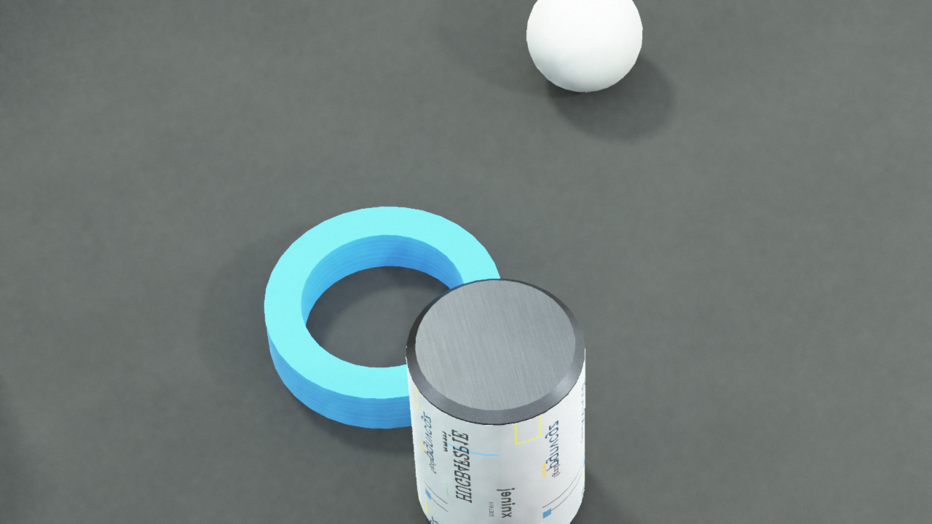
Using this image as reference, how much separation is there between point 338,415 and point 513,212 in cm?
14.4

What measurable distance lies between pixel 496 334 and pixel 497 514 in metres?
0.084

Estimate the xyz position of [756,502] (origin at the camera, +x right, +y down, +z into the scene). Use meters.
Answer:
(0.128, 0.106, 1.191)

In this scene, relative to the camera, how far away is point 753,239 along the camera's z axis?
50.40 inches

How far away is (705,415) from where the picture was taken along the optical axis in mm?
1220

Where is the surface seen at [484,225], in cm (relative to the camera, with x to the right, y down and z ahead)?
(0.9, -1.7, 129.1)

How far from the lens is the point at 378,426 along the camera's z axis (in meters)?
1.221

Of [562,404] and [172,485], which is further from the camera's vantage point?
[172,485]

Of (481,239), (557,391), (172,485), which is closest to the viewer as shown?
(557,391)

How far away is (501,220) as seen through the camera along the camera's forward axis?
1292 millimetres

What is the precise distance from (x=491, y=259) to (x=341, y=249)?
0.071 meters

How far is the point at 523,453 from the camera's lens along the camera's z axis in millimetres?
1113

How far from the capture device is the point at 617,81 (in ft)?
4.343

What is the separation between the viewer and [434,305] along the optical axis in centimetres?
112.6

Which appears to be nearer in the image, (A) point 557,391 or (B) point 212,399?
(A) point 557,391

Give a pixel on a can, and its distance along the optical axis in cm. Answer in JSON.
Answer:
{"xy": [497, 405], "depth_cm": 109.4}

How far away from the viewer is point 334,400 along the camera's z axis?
121.2 centimetres

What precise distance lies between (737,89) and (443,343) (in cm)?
29.2
